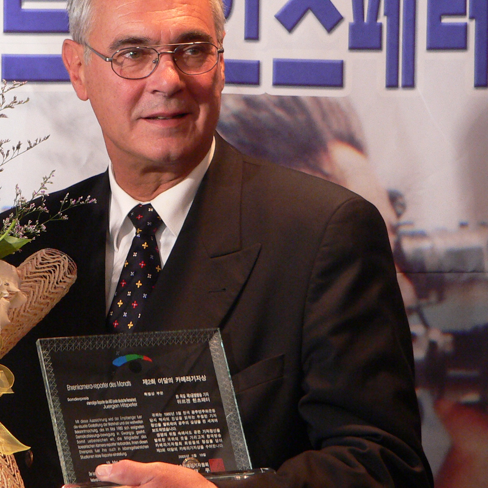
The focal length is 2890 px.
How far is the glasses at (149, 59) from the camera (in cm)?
320.8
